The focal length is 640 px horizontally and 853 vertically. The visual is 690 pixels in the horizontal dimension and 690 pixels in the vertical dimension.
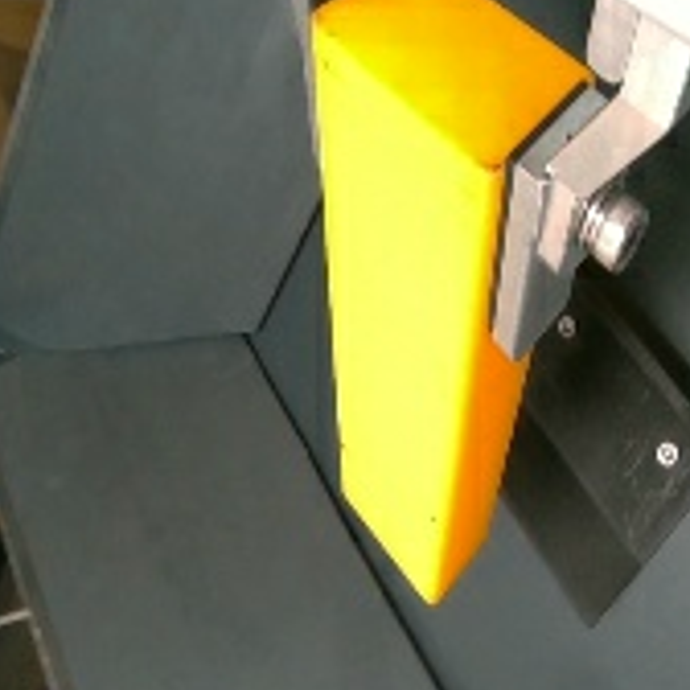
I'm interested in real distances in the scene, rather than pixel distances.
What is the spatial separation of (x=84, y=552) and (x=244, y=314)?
0.583 feet

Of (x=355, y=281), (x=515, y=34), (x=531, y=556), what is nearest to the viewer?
(x=515, y=34)

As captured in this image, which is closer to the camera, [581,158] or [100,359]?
[581,158]

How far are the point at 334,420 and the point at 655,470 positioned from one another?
237mm

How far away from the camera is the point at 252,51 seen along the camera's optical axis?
0.45 m

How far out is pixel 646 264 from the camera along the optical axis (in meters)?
0.34

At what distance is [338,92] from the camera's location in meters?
0.13

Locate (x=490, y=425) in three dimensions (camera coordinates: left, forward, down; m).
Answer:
(-0.040, 0.175, 0.017)

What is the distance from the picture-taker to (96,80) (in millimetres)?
472

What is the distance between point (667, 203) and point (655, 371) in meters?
0.09

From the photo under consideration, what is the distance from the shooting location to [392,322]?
0.523ft

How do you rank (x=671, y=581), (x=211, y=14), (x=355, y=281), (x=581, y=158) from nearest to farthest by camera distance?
(x=581, y=158), (x=355, y=281), (x=671, y=581), (x=211, y=14)

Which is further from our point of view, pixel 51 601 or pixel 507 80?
pixel 51 601

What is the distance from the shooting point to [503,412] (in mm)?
177

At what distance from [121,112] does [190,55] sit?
0.06 metres

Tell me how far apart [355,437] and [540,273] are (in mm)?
105

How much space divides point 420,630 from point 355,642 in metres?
0.05

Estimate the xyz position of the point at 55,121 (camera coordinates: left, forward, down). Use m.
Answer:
(0.210, 0.486, -0.123)

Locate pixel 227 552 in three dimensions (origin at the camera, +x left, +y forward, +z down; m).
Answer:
(0.084, 0.475, 0.113)

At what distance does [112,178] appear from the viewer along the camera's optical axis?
19.69 inches

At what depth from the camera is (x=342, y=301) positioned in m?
0.18

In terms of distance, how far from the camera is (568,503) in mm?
355

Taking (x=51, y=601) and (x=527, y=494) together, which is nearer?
(x=527, y=494)
